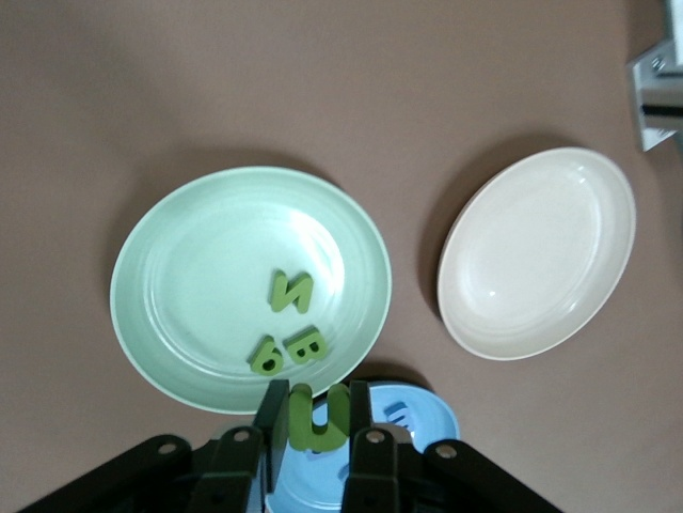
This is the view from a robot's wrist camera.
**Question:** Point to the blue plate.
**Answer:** (432, 413)

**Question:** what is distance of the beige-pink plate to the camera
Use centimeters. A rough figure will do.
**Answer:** Estimated at 38 cm.

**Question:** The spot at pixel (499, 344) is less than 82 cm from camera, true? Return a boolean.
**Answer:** true

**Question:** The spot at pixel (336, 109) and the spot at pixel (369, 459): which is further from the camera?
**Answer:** Probably the spot at pixel (336, 109).

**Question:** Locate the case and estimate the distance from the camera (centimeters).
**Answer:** This photo doesn't show any case.

